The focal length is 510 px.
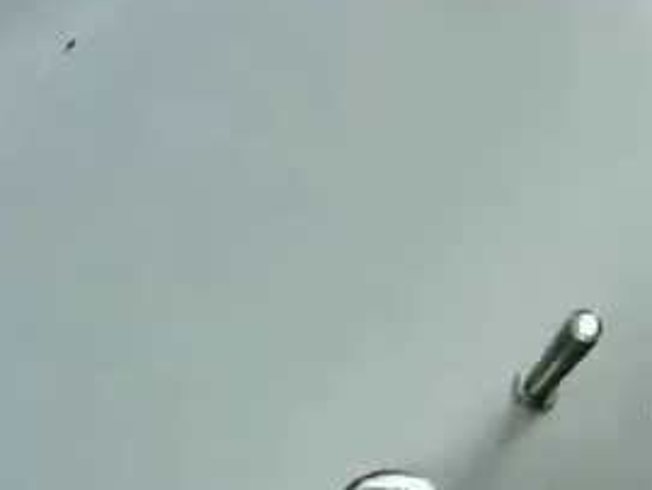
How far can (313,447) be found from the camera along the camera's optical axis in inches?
6.56

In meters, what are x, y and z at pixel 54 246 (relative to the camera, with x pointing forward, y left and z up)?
(0.239, 0.139, 0.007)

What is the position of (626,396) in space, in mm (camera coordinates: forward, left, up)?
(155, -107, -50)

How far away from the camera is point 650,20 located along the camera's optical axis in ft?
0.86

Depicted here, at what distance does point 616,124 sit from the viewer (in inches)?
8.57

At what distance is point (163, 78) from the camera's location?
0.944 feet

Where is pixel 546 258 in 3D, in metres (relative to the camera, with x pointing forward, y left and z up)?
(0.188, -0.085, -0.002)

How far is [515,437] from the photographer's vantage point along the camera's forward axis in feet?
0.51

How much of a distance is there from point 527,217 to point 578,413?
82 millimetres

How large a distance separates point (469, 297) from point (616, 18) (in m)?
0.22

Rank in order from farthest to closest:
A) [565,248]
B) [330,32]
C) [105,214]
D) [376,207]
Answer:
[330,32] > [105,214] > [376,207] > [565,248]

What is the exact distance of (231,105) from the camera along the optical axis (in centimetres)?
26.1

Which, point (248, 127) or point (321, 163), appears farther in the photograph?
point (248, 127)

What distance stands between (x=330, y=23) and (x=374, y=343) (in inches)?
7.79

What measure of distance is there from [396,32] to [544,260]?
0.16 meters

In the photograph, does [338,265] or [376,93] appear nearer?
[338,265]

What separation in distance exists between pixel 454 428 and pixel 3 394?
20.3cm

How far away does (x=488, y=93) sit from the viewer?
23.7cm

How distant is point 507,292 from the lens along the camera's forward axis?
183mm

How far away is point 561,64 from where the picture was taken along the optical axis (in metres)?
0.24

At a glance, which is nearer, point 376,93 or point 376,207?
point 376,207

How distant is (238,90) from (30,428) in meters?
0.19

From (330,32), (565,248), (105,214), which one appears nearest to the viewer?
(565,248)
